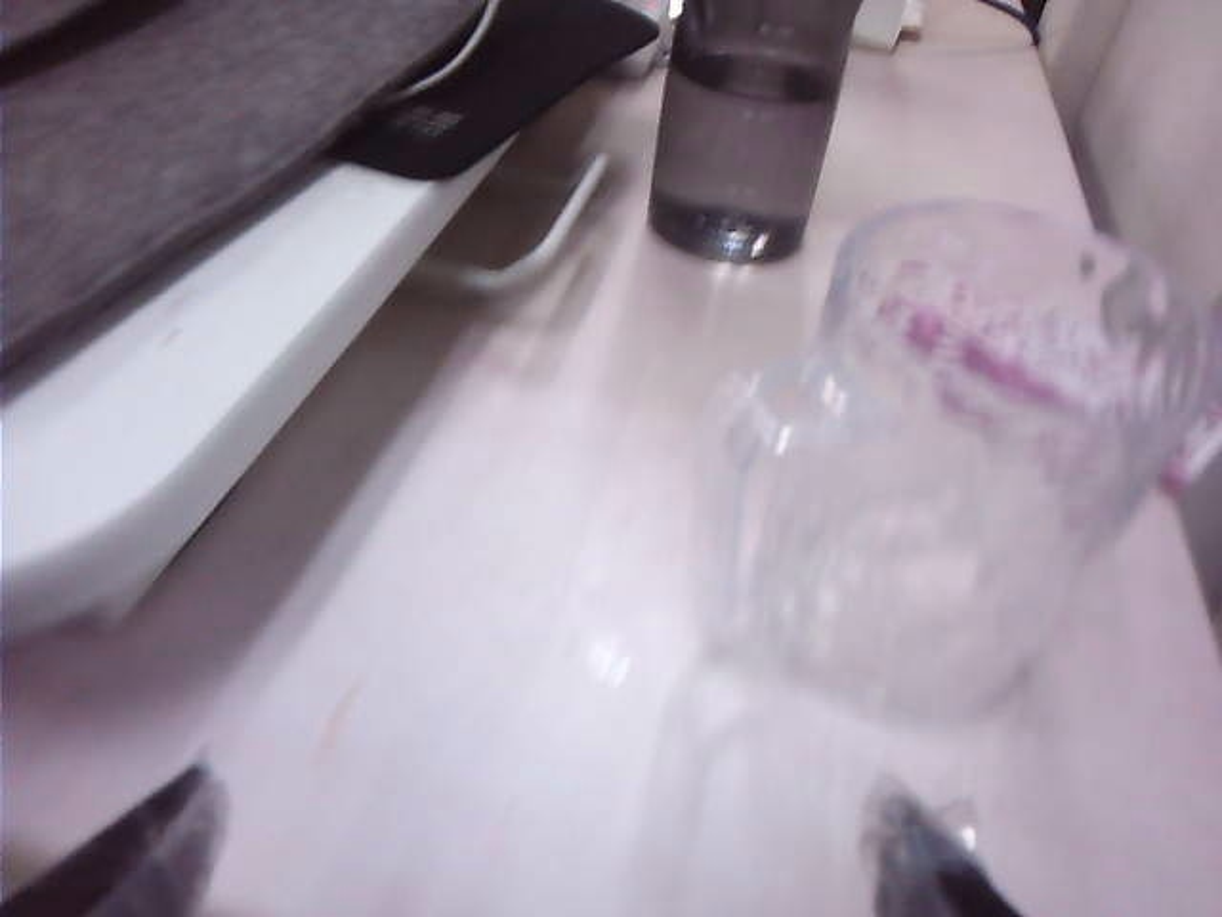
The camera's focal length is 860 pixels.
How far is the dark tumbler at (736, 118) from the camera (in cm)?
35.8
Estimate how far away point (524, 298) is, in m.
0.346
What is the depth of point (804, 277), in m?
0.374
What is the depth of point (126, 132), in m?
0.254
